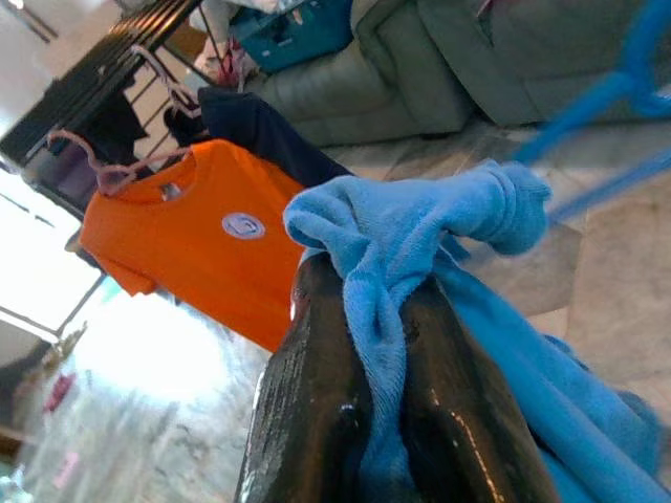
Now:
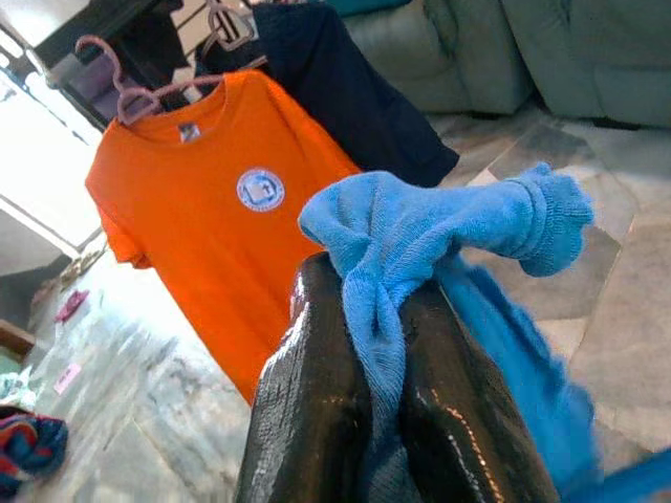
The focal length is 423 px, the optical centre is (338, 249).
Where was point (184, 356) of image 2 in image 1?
[186, 421]
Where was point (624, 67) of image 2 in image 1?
[549, 76]
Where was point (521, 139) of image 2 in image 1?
[473, 152]
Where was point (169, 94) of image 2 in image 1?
[143, 167]
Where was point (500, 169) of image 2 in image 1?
hidden
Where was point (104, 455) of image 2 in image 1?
out of view
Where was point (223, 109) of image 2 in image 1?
[195, 175]
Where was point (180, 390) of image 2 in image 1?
[189, 456]
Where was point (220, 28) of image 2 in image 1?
[180, 101]
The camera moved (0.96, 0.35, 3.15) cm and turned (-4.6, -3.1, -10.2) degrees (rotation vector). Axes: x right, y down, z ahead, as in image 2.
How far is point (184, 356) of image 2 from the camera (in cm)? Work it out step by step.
Same point in image 1: (186, 421)
Lens distortion: small
Corrected for the turn = (186, 421) rotated by (4.6, 3.1, 10.2) degrees = (191, 354)
Parallax in x = 191 − 184 = 7 px, too small to triangulate
Estimated depth ≈ 131.3 cm
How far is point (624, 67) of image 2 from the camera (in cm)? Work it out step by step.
Same point in image 1: (549, 76)
Lens distortion: small
Corrected for the turn = (549, 76) rotated by (4.6, 3.1, 10.2) degrees = (619, 74)
Parallax in y = 74 − 67 = 7 px, too small to triangulate
Estimated depth ≈ 84.7 cm
